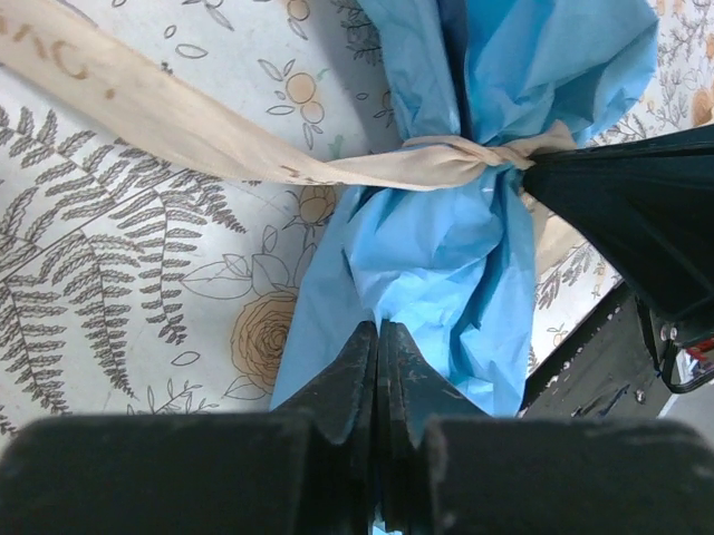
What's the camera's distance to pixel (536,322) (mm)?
280

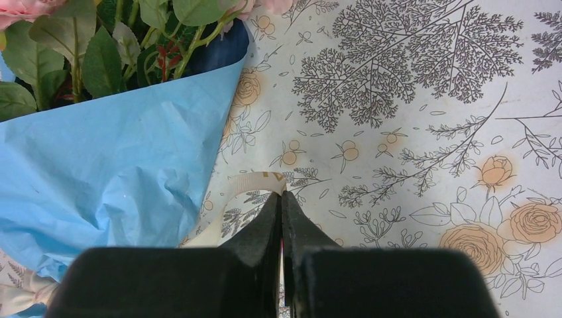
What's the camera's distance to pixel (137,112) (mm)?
193

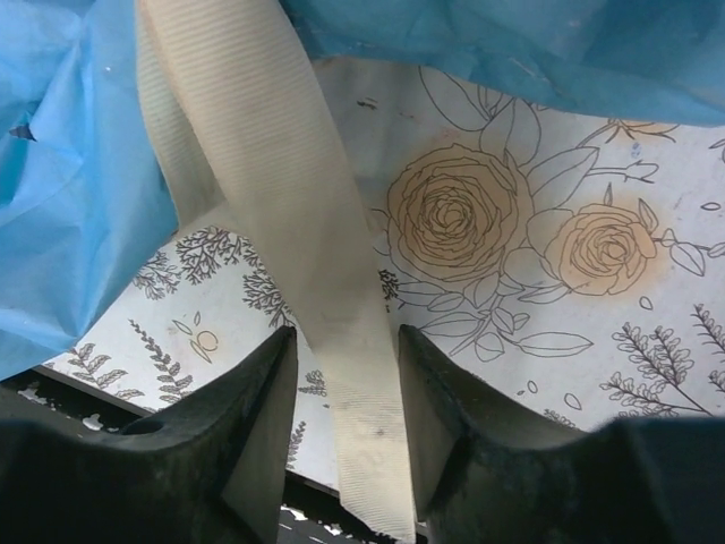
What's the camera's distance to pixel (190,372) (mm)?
168

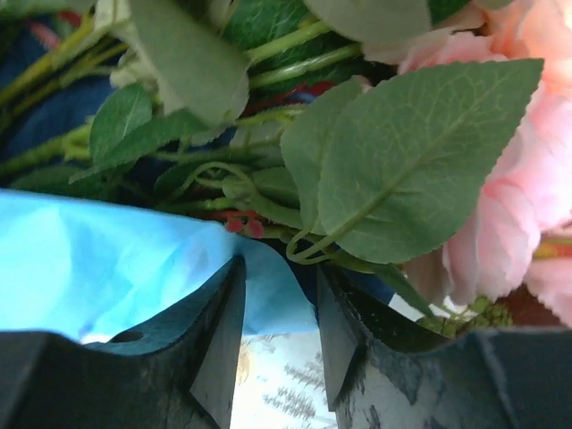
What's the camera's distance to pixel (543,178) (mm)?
111

